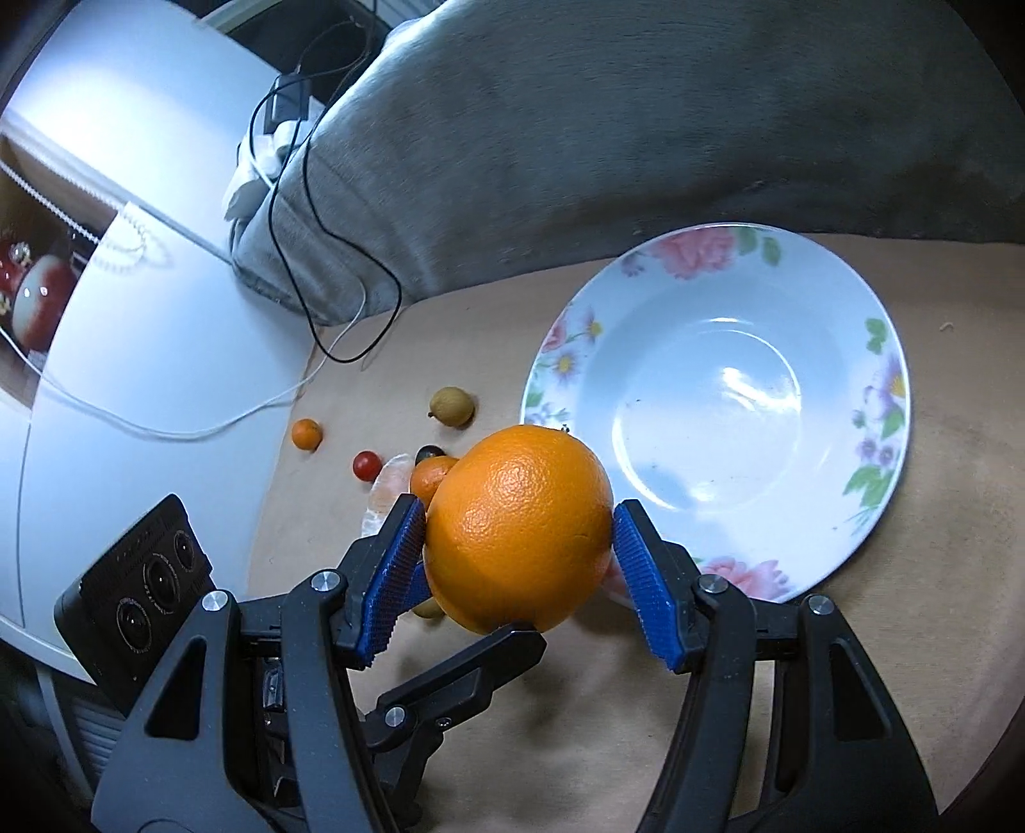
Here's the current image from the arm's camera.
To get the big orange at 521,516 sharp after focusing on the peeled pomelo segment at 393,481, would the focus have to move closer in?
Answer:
Yes.
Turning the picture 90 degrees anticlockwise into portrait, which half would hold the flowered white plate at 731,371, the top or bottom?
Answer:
Top.
